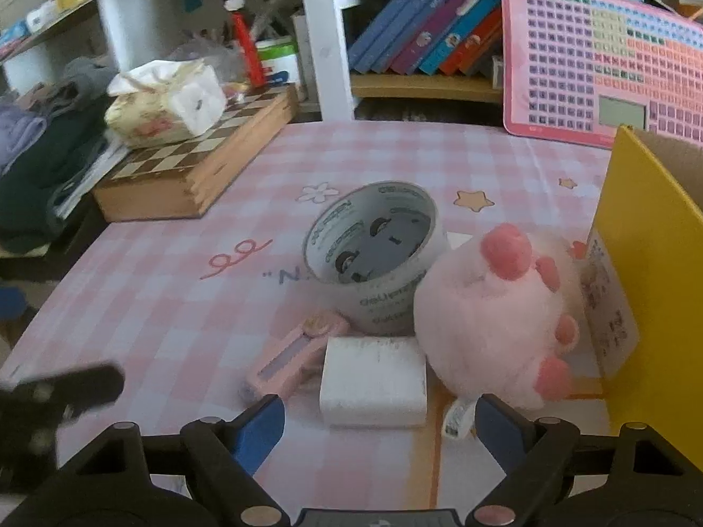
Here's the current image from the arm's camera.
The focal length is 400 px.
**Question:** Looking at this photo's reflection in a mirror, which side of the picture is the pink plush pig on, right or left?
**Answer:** left

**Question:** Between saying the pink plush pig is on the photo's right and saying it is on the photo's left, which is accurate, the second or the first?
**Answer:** the first

